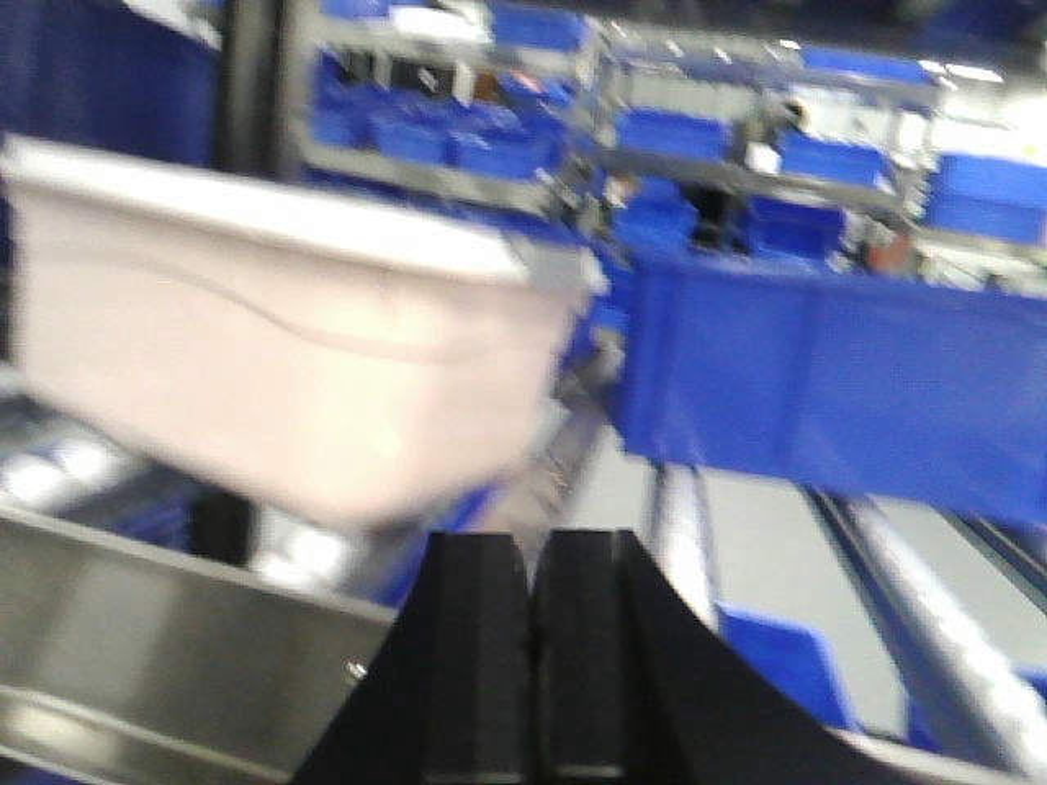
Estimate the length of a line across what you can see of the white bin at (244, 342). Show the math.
True size ≈ 30.8 cm
Opposite edges: (13, 296), (545, 402)
Apparent size = sqrt((545 - 13)^2 + (402 - 296)^2) = 542 px
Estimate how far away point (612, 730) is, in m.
0.081
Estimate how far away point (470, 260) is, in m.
0.346
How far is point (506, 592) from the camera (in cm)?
9.8
